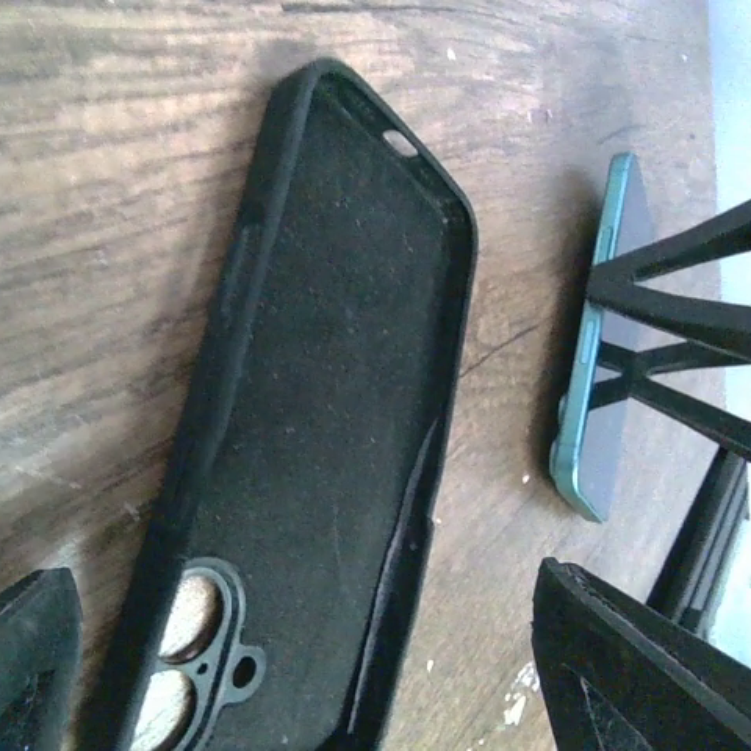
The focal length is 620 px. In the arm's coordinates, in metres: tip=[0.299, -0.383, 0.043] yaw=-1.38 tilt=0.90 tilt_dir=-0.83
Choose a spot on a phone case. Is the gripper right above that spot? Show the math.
Phone case: at (301, 484)
Where the gripper would land: (196, 566)
Offset right in the picture ≈ 0.027 m
Offset up in the picture ≈ 0.012 m
Picture right, in the arm's axes = (cos(yaw), sin(yaw)) = (cos(-1.38), sin(-1.38)) = (0.190, -0.982)
Picture up, in the arm's axes = (-sin(yaw), cos(yaw)) = (0.982, 0.190)
Move = offset right * picture right + offset up * picture up = 0.027 * (0.190, -0.982) + 0.012 * (0.982, 0.190) = (0.017, -0.024) m
Target = tip + move = (0.299, -0.383) + (0.017, -0.024) = (0.316, -0.407) m
Length of the move = sqrt(0.017^2 + (-0.024)^2) = 0.029 m
Lined up (within 0.02 m)? 0.029 >= 0.02, so no
